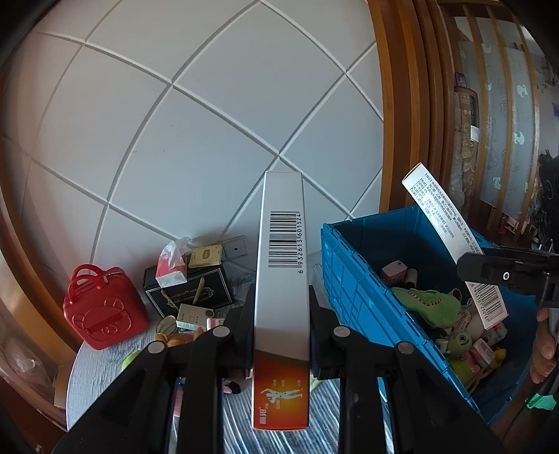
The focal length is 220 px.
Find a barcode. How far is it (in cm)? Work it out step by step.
Pixel: (286, 224)
Edges: (269, 239), (302, 239)
Size in the image = 302 − 269 = 33 px
True size ≈ 1.8 cm
Distance = focal length × true size ÷ size in the image = 220 × 1.8 ÷ 33 = 12.0 cm
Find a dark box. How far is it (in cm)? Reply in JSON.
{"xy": [216, 295], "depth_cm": 68.2}
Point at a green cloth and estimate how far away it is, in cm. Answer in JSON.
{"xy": [439, 309], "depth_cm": 36.2}
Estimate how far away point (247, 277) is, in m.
0.839
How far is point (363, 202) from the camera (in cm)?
91.2
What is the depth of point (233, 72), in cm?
49.6
